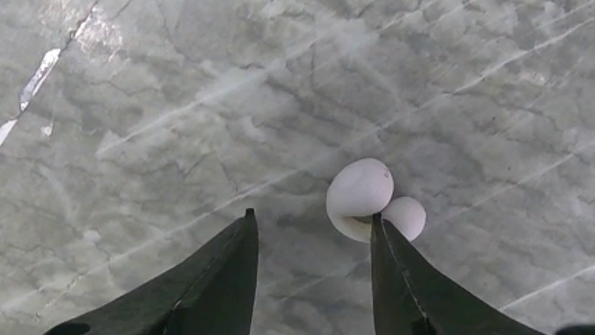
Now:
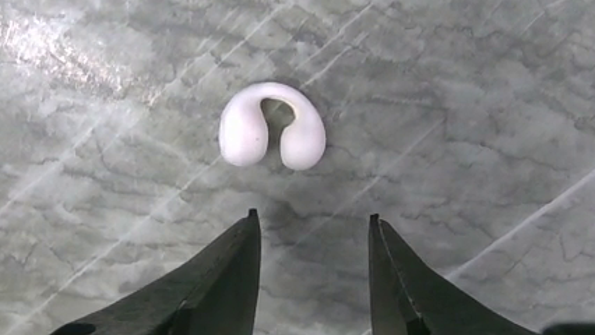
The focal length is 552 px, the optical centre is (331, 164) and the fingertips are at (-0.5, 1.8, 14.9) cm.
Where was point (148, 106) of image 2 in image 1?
[379, 32]
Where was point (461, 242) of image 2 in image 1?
out of view
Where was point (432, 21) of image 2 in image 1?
out of view
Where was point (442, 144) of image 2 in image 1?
out of view
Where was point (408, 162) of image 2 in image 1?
out of view
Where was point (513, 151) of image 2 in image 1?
out of view
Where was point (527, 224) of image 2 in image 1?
out of view
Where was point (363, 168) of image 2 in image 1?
[562, 142]
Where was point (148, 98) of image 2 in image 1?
[382, 23]
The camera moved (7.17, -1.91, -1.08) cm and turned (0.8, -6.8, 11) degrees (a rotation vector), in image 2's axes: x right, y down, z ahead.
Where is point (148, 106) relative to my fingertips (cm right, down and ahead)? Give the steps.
In image 1: (379, 32)
Lens distortion: small
Corrected for the turn = (379, 32) rotated by (-0.8, 6.8, -11) degrees = (419, 25)
Shift in x = 419 - 148 = 271 px
Pixels from centre = 419 - 331 = 88 px
Depth = (focal length × move right - pixels from centre × move ahead) / shift = (552 × 7.17 - 88 × (-1.08)) / 271 = (3957.84 - (-95.04)) / 271 = 4052.88 / 271 = 15.0 cm
Right of the camera = (x - centre x) × depth / focal length = (148 - 331) × 15.0 / 552 = -5.0 cm
Down from the camera = (y - centre y) × depth / focal length = (106 - 164) × 15.0 / 552 = -1.6 cm
From the fingertips = (right, down, depth) - fingertips = (-5.0, -1.6, 15.0) - (-0.5, 1.8, 14.9) = (-4.5, -3.4, 0.1) cm
Between the fingers? no
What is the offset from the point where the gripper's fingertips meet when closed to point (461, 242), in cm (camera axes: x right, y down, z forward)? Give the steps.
In image 1: out of view, so can't triangulate
Estimated depth ≈ 16.7 cm
Right of the camera = (x - centre x) × depth / focal length = (461 - 331) × 16.7 / 552 = 3.9 cm
Down from the camera = (y - centre y) × depth / focal length = (242 - 164) × 16.7 / 552 = 2.4 cm
From the fingertips = (right, down, depth) - fingertips = (3.9, 2.4, 16.7) - (-0.5, 1.8, 14.9) = (4.4, 0.6, 1.8) cm
Between the fingers? maybe
